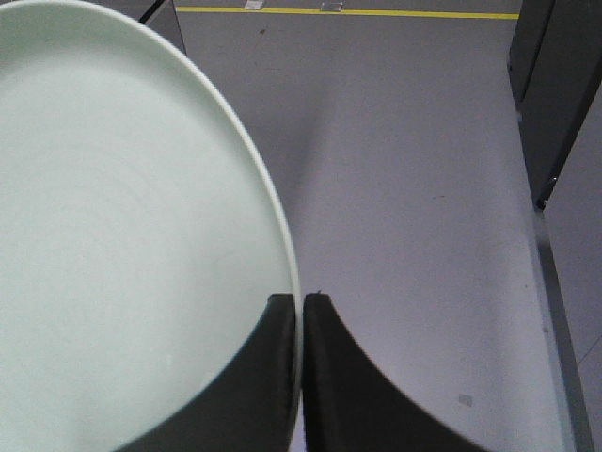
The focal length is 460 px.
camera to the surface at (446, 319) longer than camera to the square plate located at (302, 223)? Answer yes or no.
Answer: I don't see any square plate in this image.
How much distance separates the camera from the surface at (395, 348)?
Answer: Approximately 1.20 m.
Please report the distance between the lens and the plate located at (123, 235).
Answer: Approximately 0.17 m.
